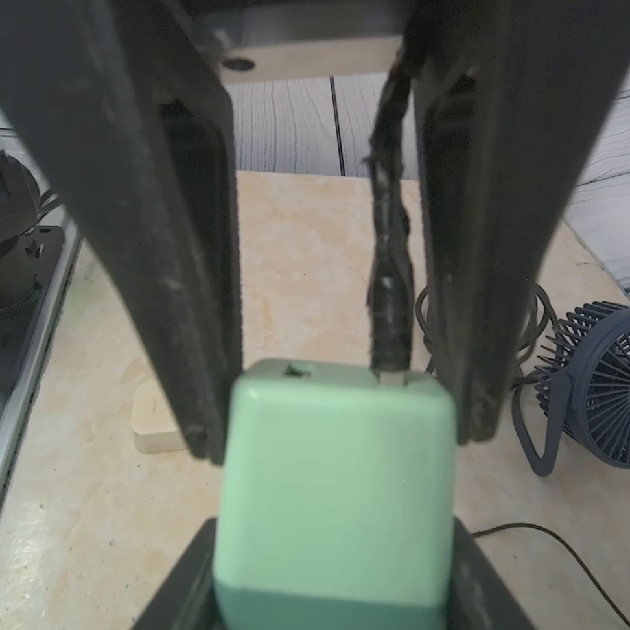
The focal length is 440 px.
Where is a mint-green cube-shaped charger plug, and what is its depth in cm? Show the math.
Location: (332, 547)
Endpoints: (221, 496), (452, 509)
Size in the image = sqrt((452 - 221)**2 + (509 - 496)**2) = 231 px
Real size ~ 3.8 cm
Distance = focal length * real size / size in the image = 440 * 3.8 / 231 = 7.2 cm
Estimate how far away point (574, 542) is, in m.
0.352
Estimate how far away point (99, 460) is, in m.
0.338
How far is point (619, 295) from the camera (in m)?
0.581
